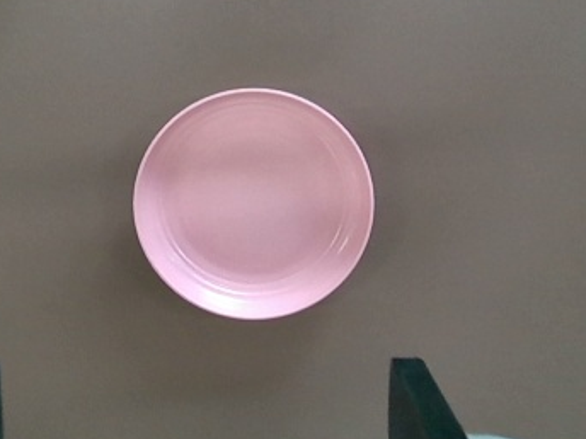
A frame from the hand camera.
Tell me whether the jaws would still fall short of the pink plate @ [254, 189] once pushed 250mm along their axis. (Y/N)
Y
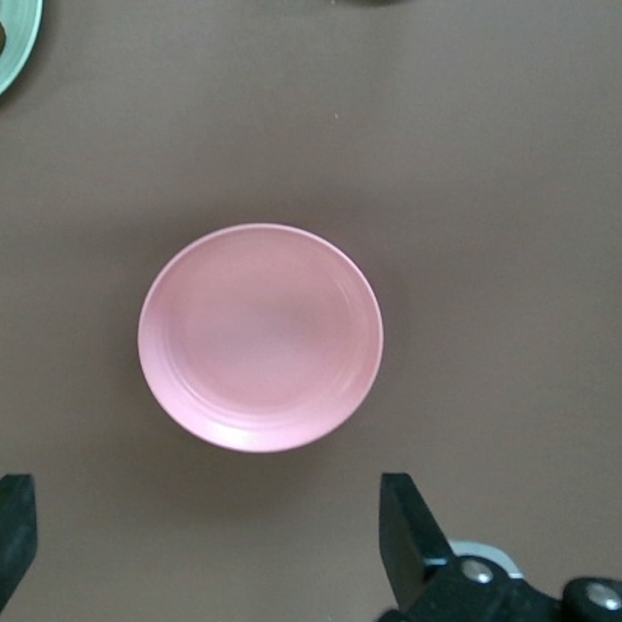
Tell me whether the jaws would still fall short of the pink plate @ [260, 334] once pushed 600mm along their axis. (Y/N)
N
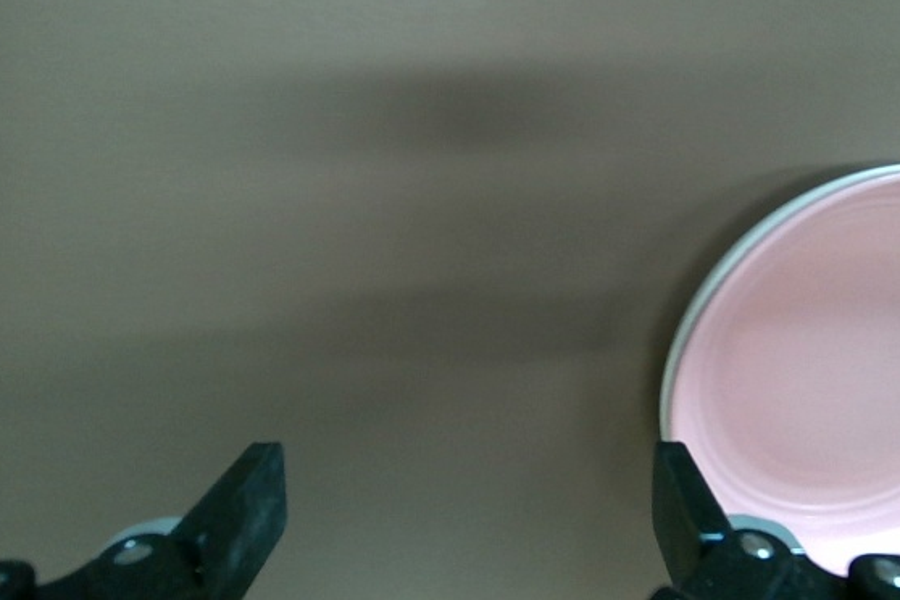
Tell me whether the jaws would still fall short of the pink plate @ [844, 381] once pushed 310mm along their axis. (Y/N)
N
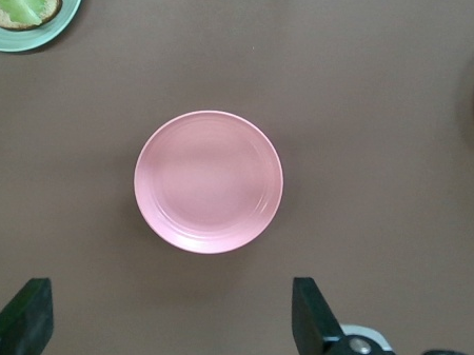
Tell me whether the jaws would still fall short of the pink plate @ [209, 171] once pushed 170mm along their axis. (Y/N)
Y
